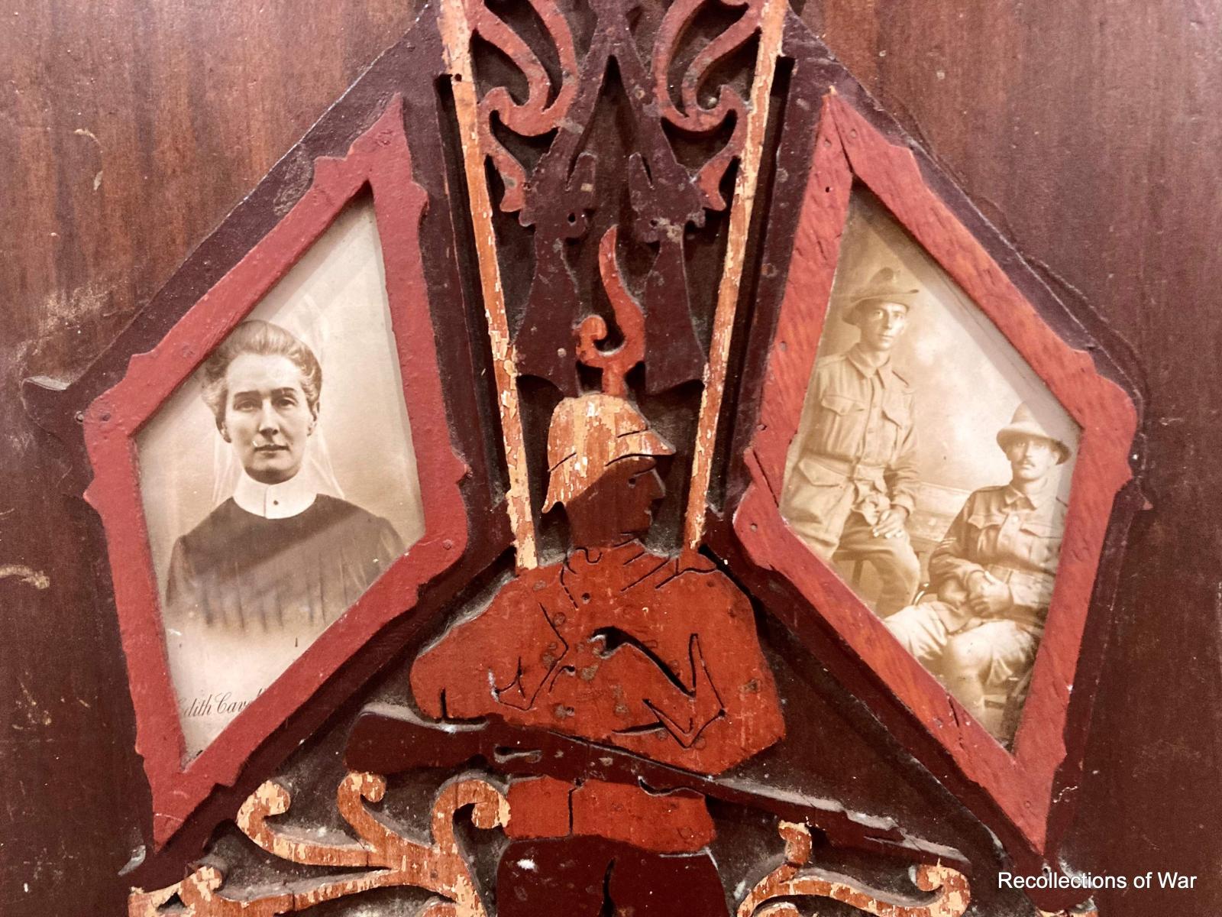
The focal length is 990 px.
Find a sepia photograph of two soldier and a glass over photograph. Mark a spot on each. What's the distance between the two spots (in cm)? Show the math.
Sepia photograph of two soldier: pixel (932, 468), depth ≈ 22.7 cm
Glass over photograph: pixel (279, 478), depth ≈ 23.7 cm
Offset across the image ≈ 15.3 cm
Depth offset = 23.7 - 22.7 = 1.0 cm
Total distance = sqrt(offset across the image^2 + depth offset^2) = sqrt(15.3^2 + 1.0^2) = 15.3 cm
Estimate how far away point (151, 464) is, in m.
0.238
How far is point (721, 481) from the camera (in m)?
0.232
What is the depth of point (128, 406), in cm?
23.4
